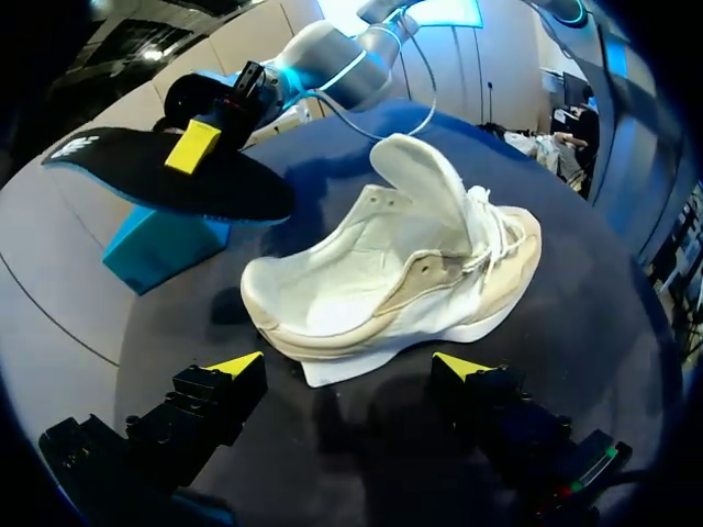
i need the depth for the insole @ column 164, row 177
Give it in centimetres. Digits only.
9.6
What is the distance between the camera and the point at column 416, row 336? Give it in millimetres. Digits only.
168
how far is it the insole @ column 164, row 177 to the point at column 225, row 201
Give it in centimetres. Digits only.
4.5
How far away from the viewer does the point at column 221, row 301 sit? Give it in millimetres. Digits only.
299
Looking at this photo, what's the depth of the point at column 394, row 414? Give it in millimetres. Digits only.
166
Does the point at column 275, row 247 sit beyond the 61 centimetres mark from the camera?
No
